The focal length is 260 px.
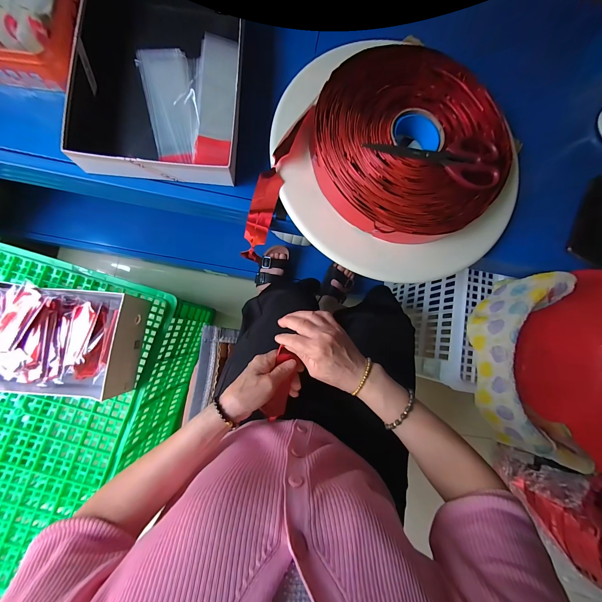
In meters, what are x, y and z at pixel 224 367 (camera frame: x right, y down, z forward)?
(-0.152, 0.133, 0.520)

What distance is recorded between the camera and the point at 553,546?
798 millimetres

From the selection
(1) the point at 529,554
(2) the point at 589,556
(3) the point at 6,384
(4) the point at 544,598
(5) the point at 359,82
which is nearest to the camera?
(4) the point at 544,598

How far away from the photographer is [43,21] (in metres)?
0.351

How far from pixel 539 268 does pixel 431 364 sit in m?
0.290

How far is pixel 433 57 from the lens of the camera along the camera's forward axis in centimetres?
40.4

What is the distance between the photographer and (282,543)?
0.190 metres

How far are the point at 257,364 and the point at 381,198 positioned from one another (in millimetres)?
288

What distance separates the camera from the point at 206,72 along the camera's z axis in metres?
0.412

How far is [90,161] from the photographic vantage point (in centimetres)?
36.1

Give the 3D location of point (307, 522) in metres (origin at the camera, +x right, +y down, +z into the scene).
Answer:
(0.005, 0.173, 0.205)

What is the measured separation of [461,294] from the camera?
1.831 feet

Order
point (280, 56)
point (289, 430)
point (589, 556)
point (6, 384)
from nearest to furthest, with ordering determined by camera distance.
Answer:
point (289, 430) → point (280, 56) → point (6, 384) → point (589, 556)

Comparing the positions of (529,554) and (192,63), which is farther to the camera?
(192,63)

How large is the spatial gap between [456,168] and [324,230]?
0.207 metres

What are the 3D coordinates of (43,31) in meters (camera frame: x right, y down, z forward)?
(-0.344, -0.361, 0.351)

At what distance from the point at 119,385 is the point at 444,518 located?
0.570m

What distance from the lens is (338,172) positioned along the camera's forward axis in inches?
14.37

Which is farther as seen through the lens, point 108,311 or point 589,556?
point 589,556

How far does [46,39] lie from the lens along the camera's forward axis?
0.353 m

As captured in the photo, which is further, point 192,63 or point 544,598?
point 192,63

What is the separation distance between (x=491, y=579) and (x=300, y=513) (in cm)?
16.0

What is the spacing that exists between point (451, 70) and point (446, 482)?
57.9 centimetres
